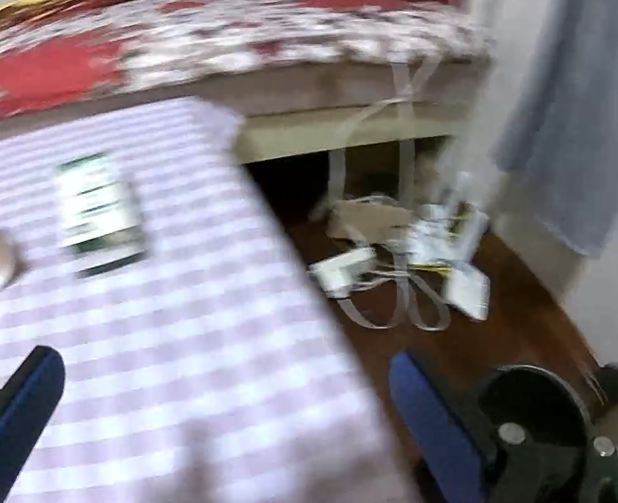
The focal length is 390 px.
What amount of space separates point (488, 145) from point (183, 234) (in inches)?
34.80

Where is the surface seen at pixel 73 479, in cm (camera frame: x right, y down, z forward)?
(-12.3, 13.2, 16.1)

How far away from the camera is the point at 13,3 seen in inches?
28.53

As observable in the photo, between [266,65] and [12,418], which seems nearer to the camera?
[12,418]

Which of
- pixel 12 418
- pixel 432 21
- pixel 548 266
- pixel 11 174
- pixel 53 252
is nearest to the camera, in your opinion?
pixel 12 418

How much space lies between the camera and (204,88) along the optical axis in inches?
22.14

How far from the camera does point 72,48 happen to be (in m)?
0.482

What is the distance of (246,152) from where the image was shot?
27.55 inches

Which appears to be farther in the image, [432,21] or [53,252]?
[432,21]

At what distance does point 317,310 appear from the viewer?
0.273 metres

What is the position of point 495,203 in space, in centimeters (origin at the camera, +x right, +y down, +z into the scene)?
(51.0, -12.0, 96.0)

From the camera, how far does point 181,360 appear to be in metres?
0.231

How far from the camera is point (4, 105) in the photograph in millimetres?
416

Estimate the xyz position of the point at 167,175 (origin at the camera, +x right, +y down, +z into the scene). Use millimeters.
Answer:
(-143, -79, 374)

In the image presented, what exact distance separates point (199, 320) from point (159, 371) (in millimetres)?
46

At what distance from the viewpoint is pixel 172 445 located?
0.621 feet

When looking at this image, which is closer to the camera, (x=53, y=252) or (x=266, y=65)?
(x=53, y=252)

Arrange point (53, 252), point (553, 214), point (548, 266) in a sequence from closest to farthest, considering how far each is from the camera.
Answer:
point (53, 252) < point (553, 214) < point (548, 266)

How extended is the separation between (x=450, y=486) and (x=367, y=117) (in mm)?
771

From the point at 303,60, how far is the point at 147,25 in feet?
0.980

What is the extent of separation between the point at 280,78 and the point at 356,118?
201 millimetres

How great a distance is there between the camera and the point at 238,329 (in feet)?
0.828

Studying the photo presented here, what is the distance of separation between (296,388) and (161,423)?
8.3cm
